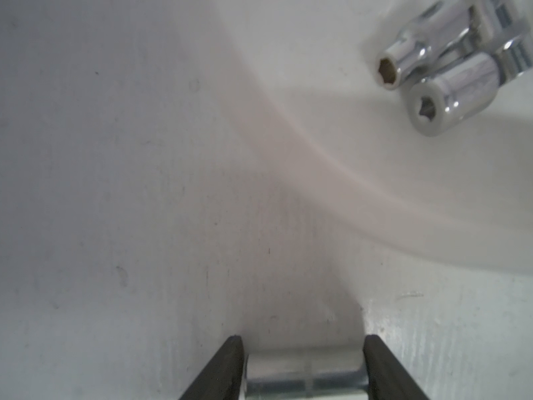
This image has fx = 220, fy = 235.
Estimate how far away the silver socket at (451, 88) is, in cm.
7.5
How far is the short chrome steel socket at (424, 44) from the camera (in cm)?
7.5
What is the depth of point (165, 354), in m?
0.095
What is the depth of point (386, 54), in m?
0.082
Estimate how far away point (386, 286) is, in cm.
9.6
